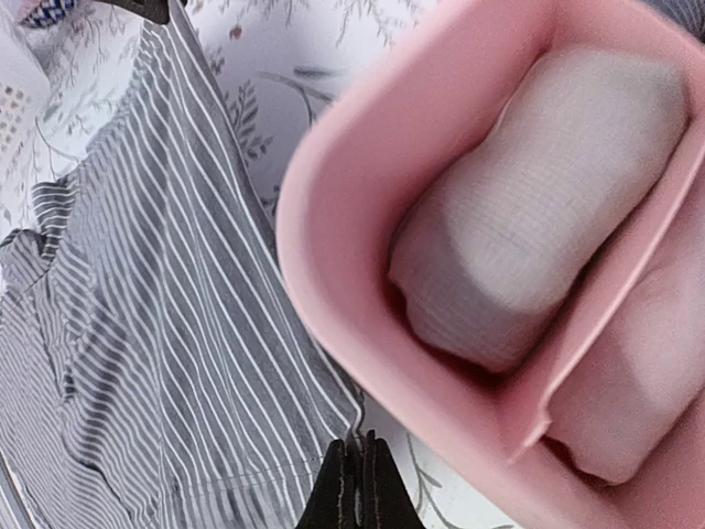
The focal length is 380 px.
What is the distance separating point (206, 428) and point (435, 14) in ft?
0.571

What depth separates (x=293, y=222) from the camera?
0.063m

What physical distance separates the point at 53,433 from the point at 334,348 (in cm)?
25.2

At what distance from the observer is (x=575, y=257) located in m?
0.075

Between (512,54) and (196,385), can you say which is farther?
(196,385)

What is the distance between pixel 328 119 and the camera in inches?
2.56

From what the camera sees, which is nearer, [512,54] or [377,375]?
[377,375]

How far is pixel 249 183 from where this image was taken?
0.165 metres

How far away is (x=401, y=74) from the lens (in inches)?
2.55

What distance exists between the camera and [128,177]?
0.621 feet

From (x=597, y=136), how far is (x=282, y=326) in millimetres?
127

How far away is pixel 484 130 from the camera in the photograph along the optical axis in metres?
0.095

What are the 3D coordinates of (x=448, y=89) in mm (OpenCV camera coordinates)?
(21, -38, 75)

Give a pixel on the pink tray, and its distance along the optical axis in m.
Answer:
[332, 254], 0.070 m

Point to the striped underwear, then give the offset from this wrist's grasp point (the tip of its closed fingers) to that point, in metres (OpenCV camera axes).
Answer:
[144, 277], offset (-0.109, -0.045, 0.079)

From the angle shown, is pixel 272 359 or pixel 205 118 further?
pixel 205 118

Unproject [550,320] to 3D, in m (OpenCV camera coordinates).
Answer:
(0.047, 0.014, 0.081)

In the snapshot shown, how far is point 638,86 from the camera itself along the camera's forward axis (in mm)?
73

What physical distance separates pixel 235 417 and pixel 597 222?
0.497 ft
